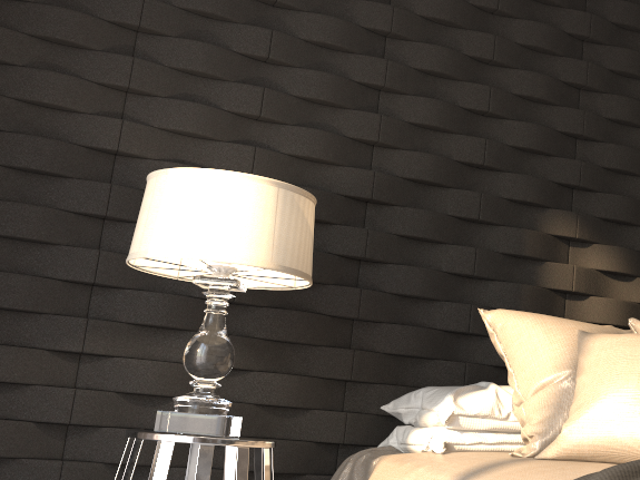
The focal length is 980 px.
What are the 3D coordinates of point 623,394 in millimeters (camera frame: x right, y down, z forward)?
(748, 388, 2356)

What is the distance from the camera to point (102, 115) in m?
3.12

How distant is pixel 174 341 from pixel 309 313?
414mm

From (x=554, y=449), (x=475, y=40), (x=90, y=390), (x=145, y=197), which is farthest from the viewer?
(x=475, y=40)

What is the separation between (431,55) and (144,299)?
1.27 meters

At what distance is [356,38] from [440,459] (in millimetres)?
1479

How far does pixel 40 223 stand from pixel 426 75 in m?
1.35

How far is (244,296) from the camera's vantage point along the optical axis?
313 centimetres

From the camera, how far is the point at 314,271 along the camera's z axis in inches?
126

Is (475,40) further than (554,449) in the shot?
Yes

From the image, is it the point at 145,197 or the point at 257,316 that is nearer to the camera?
the point at 145,197

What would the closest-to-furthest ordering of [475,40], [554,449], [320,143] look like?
[554,449] → [320,143] → [475,40]

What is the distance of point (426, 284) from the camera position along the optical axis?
3307 millimetres

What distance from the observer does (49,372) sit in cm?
298

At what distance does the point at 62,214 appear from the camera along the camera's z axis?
3.03 m

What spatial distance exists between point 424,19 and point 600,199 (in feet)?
3.07

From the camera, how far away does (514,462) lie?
242 centimetres

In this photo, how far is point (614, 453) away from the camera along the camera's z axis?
92.2 inches

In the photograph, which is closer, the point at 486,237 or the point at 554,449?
the point at 554,449

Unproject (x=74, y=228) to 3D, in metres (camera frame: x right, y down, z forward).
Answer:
(-0.70, -0.03, 3.05)

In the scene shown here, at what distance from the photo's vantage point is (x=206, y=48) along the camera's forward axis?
3198 mm

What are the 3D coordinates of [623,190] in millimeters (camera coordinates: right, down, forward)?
(1159, -188, 3637)

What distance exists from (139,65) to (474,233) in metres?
1.23
